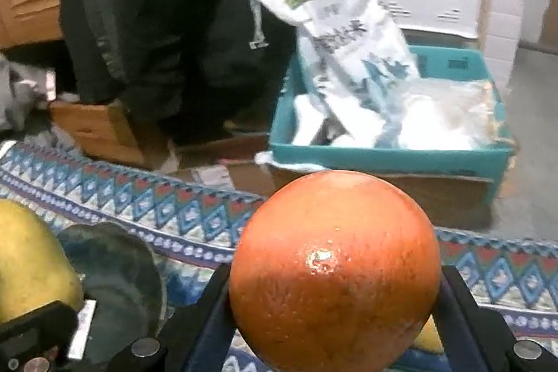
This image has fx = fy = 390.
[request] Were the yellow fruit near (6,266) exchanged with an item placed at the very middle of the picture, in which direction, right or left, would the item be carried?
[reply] left
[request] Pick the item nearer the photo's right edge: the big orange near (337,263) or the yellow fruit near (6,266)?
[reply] the big orange
